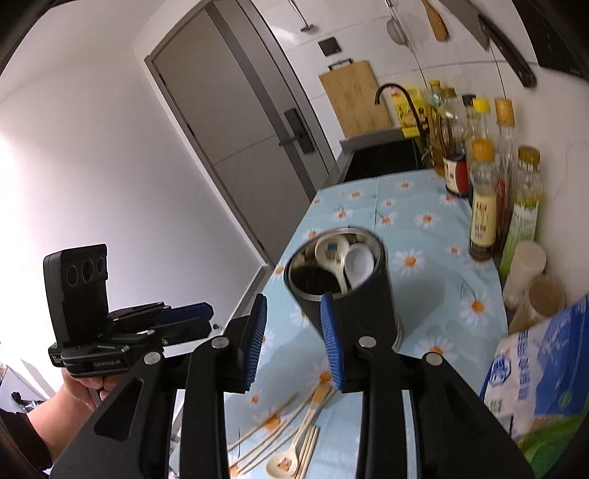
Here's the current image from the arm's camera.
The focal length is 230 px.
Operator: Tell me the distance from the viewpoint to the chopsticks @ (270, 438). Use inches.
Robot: about 8.8 in
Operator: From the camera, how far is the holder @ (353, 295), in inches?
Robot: about 7.2 in
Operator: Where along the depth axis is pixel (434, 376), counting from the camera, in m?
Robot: about 0.056 m
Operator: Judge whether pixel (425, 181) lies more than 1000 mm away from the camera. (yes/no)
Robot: no
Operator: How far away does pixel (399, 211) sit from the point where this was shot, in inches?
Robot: about 19.6 in
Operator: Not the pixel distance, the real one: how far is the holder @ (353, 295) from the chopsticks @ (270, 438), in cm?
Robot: about 24.2 cm
